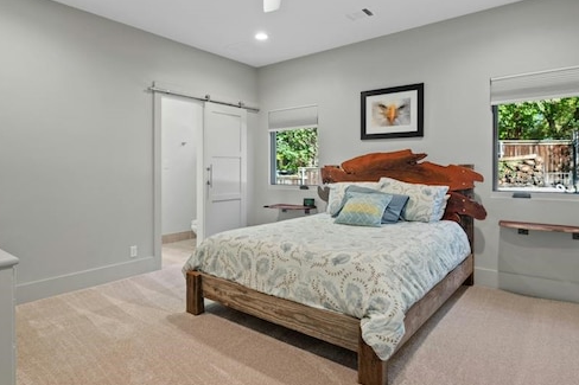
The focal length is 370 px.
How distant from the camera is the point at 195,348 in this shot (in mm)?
2362

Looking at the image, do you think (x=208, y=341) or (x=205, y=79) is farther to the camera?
(x=205, y=79)

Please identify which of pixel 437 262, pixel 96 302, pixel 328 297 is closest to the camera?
pixel 328 297

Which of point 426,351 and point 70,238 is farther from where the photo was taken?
point 70,238

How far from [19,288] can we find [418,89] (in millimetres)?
4264

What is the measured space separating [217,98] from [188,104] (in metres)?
1.22

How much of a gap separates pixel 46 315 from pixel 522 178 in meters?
4.35

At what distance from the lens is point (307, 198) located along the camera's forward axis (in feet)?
16.0

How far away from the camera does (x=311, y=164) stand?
5058 mm

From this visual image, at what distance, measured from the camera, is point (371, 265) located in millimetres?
2077

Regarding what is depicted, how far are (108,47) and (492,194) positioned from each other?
410cm

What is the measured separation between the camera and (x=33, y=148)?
3.11 m

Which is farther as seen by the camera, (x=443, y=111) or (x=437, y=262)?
(x=443, y=111)

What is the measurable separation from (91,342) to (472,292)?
10.6 ft

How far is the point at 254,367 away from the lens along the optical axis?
2162mm

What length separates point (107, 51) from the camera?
3.58m

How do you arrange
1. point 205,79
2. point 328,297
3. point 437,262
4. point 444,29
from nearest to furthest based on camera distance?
point 328,297 → point 437,262 → point 444,29 → point 205,79

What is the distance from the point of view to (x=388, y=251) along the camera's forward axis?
2287mm

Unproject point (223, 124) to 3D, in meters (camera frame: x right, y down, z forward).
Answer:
(-0.90, -0.92, 4.89)

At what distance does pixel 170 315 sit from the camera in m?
2.87

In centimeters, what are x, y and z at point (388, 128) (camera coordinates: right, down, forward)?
(113, -74, 420)

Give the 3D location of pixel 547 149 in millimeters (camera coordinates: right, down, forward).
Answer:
(2421, -409, 3505)

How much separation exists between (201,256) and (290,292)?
0.90 meters
